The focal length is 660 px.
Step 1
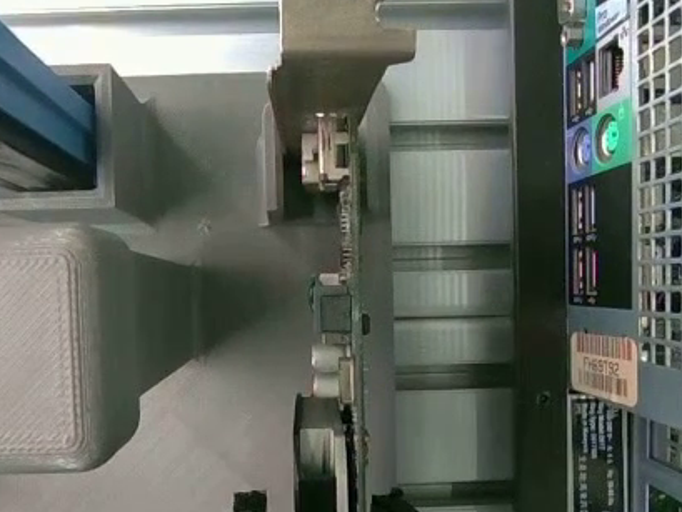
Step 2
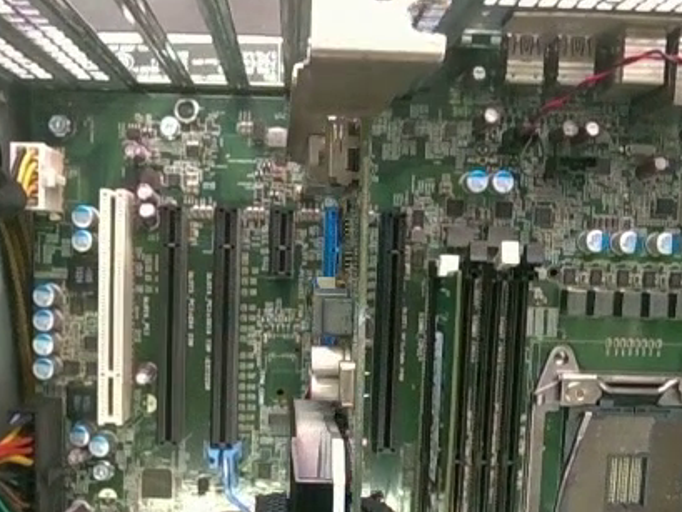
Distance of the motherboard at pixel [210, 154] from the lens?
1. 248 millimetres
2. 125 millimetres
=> 1. 248 millimetres
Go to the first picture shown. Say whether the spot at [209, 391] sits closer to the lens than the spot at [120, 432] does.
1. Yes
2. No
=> 2. No
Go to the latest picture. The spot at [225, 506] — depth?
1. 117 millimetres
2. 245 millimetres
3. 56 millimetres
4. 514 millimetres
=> 2. 245 millimetres
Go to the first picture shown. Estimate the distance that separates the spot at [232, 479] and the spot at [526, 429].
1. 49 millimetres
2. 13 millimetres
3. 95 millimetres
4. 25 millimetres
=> 3. 95 millimetres
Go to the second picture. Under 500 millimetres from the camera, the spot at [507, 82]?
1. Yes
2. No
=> 1. Yes
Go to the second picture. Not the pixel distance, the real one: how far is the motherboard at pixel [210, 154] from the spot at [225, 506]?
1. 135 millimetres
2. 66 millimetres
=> 1. 135 millimetres
